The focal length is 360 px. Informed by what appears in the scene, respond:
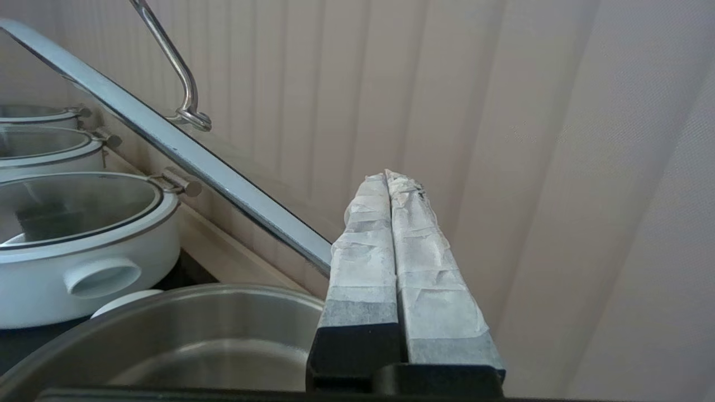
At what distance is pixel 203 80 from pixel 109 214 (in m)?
0.282

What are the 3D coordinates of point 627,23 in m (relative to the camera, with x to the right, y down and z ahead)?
(0.186, -0.124, 0.239)

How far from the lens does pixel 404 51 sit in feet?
1.155

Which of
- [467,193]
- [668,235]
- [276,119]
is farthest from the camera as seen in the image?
[276,119]

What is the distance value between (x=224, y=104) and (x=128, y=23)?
0.399 meters

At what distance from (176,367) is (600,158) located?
1.430 ft

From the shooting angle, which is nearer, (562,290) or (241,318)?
(562,290)

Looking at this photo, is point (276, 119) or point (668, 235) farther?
point (276, 119)

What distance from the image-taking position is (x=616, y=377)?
284 millimetres

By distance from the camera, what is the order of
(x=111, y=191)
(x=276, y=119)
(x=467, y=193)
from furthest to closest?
(x=111, y=191) > (x=276, y=119) > (x=467, y=193)

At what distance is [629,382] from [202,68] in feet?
2.266

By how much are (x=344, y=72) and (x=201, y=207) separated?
49.6 cm

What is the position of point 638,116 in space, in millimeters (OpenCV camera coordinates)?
(198, -61, 244)

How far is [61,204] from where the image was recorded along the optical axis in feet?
1.990

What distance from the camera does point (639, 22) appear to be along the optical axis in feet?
0.769

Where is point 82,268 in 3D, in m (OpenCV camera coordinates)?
(-0.344, 0.082, 0.438)

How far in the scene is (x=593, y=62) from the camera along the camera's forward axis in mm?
254

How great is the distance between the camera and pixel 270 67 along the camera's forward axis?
48.7 cm

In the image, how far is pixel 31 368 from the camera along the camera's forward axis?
0.280 m

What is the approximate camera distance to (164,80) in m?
0.713

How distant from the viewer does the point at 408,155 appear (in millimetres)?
373

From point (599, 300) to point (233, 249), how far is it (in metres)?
0.582

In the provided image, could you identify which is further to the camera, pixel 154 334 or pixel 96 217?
pixel 96 217
